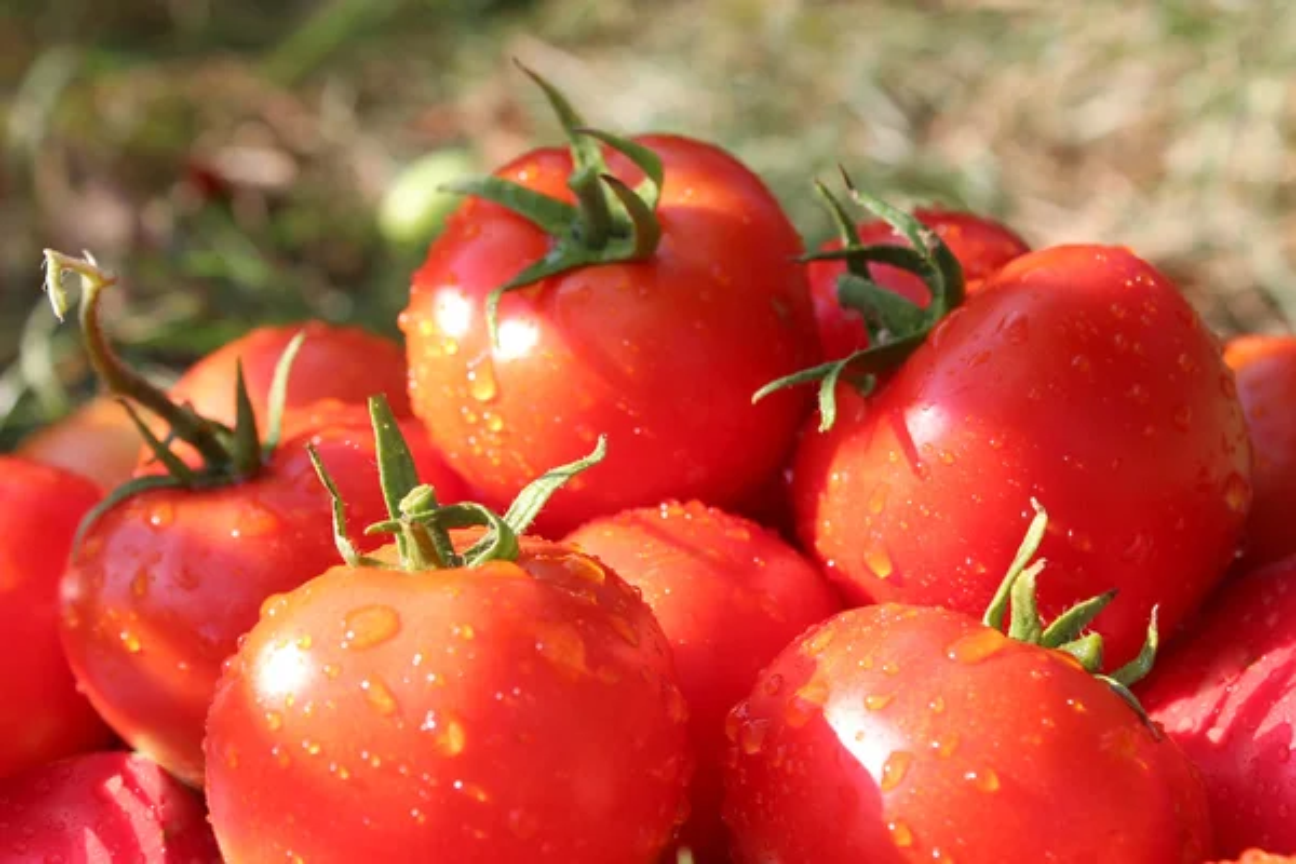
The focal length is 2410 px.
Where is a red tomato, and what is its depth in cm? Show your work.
Pixel: (1044, 433)
Edge pixels: (798, 515), (1234, 402)
Apparent size = sqrt((1234 - 798)**2 + (515 - 402)**2) = 450 px
Real size ~ 6.4 cm
Depth = focal length * real size / apparent size = 2410 * 6.4 / 450 = 34.3 cm
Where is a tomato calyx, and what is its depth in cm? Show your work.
Pixel: (433, 515)
Edge pixels: (333, 502), (601, 461)
Apparent size = sqrt((601 - 333)**2 + (502 - 461)**2) = 271 px
Real size ~ 3.5 cm
Depth = focal length * real size / apparent size = 2410 * 3.5 / 271 = 31.1 cm
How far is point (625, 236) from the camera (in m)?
0.364
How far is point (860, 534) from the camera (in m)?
0.353
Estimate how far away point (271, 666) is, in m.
0.304
